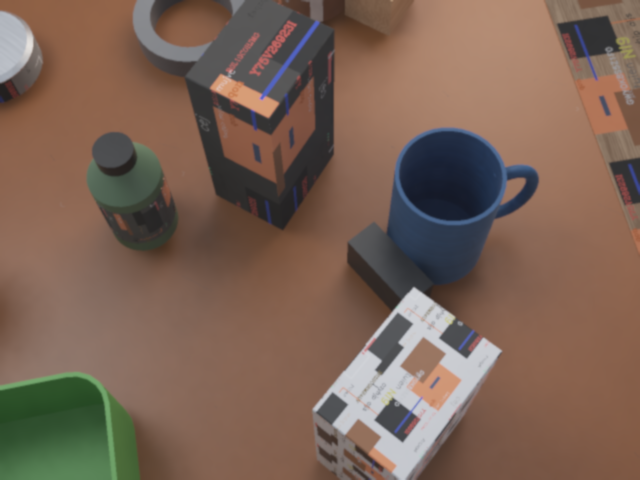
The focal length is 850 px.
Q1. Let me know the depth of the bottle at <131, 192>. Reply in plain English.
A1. Measured from the camera, the bottle at <131, 192> is 0.625 m away.

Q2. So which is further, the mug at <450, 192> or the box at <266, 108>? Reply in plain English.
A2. Between the box at <266, 108> and the mug at <450, 192>, the one that lies farther from the camera is the mug.

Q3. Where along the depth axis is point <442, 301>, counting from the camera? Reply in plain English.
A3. The camera is separated from point <442, 301> by 0.679 m.

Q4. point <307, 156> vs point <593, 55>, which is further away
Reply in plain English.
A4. Depth comparison of point <307, 156> and point <593, 55>: the farther is point <593, 55>.

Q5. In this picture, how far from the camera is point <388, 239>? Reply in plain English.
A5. The distance between the lens and point <388, 239> is 0.657 m.

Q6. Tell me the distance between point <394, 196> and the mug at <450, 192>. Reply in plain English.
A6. A straight line from point <394, 196> to the mug at <450, 192> would be 0.098 m long.

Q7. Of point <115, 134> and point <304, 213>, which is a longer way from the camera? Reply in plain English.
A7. Seen from the camera, of point <115, 134> and point <304, 213> the further one is point <304, 213>.

